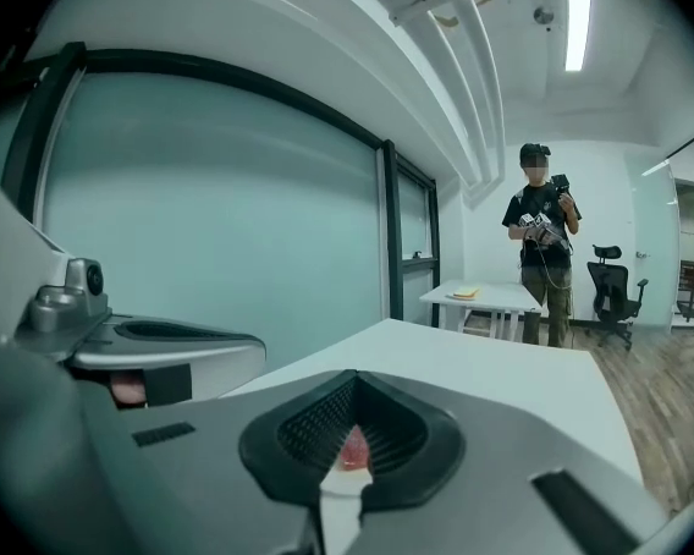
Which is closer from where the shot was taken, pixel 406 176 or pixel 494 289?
pixel 494 289

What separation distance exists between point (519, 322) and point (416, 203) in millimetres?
2170

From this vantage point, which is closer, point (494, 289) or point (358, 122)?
point (358, 122)

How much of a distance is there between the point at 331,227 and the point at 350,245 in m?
0.155

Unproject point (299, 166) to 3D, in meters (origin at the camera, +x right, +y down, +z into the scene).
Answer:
(-0.216, -0.504, 0.768)

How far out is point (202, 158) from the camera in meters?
0.485

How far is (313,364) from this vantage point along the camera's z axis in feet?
1.254

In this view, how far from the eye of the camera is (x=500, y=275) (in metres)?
2.154

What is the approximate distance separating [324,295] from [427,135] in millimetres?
1212

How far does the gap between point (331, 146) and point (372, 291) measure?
2.941 feet

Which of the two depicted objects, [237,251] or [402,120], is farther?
[402,120]

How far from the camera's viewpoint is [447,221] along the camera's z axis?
5.728 ft

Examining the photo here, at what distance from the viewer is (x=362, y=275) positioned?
1.125 m

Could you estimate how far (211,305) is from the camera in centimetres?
56.3

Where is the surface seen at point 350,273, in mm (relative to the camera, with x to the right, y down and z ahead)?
(17, -24, 1045)

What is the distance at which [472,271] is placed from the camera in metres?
2.454

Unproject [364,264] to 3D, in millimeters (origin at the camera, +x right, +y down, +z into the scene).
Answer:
(109, -79, 1134)

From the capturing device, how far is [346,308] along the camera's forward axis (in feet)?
3.429

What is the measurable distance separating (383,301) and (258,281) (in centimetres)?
85.6

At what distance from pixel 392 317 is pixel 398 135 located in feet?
4.077

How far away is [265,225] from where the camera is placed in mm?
688

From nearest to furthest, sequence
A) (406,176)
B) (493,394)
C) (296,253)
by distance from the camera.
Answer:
(493,394), (296,253), (406,176)

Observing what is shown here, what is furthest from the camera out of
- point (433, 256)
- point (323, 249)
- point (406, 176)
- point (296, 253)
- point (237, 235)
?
point (433, 256)
